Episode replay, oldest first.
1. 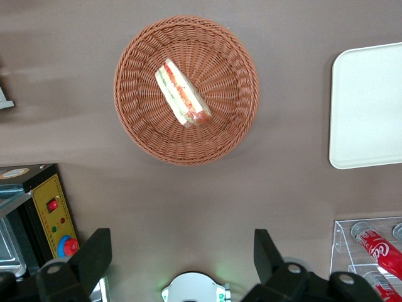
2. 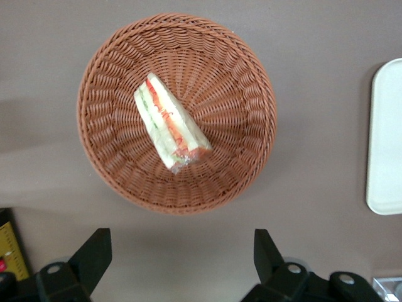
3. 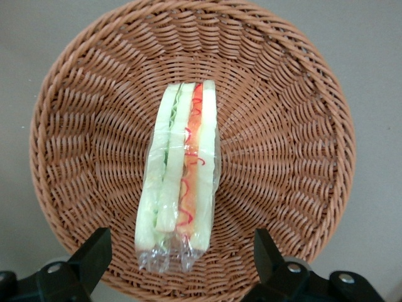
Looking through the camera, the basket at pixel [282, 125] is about 25 cm away.
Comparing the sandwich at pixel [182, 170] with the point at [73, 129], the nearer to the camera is the sandwich at pixel [182, 170].
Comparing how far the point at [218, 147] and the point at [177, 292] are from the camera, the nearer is the point at [218, 147].
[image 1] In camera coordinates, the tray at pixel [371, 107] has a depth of 54 cm.
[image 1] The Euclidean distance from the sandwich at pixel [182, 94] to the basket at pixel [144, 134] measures 15 cm.
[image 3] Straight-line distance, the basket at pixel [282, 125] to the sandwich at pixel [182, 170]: 13 cm.
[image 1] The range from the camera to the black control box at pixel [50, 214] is 57 cm.
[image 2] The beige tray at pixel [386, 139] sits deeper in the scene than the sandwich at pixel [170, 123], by 10 cm.
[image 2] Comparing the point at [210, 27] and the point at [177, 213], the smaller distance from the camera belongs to the point at [210, 27].
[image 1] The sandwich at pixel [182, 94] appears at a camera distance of 44 cm.
